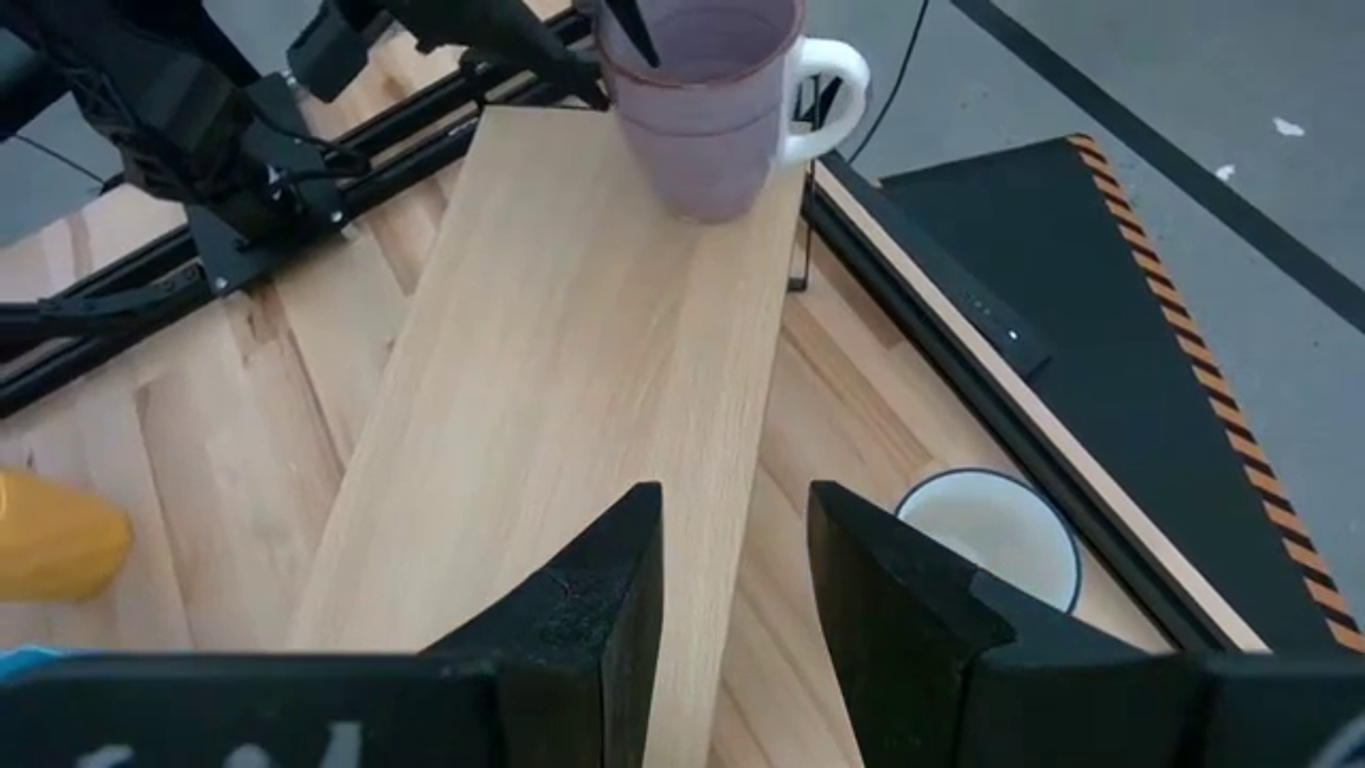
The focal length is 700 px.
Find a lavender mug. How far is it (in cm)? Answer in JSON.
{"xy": [704, 107], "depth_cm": 27.2}
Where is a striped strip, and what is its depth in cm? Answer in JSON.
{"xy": [1282, 515], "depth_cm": 121.5}
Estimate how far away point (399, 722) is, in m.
0.036
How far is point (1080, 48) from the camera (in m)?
1.677
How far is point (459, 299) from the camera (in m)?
0.368
